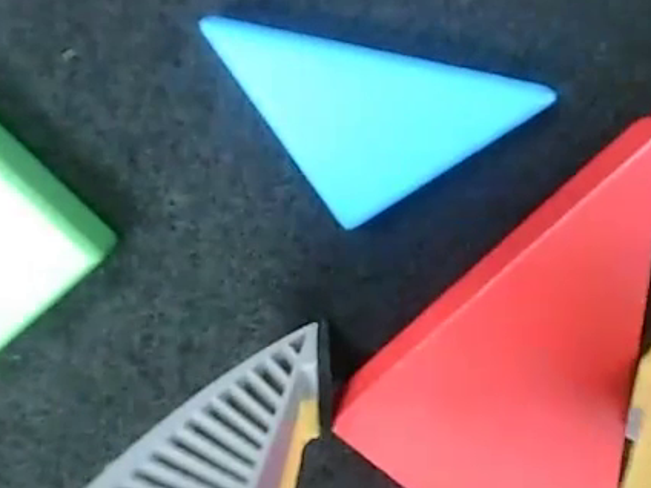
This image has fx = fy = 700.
What distance is point (x=375, y=220) from the camera at?
=> Relative to the camera, point (x=375, y=220) sits at a depth of 0.108 meters.
The red triangle at (x=564, y=250) is how far from the camera?
=> In this image, the depth of the red triangle at (x=564, y=250) is roughly 0.097 meters.
Say the depth of point (x=521, y=458).
=> Point (x=521, y=458) appears at a camera distance of 0.111 meters.
Looking at this photo, what's the depth of point (x=280, y=401)?
=> The depth of point (x=280, y=401) is 0.101 meters.
Give the 3D distance separating point (x=280, y=401) and point (x=366, y=62).
=> Point (x=280, y=401) and point (x=366, y=62) sit about 0.049 meters from each other.
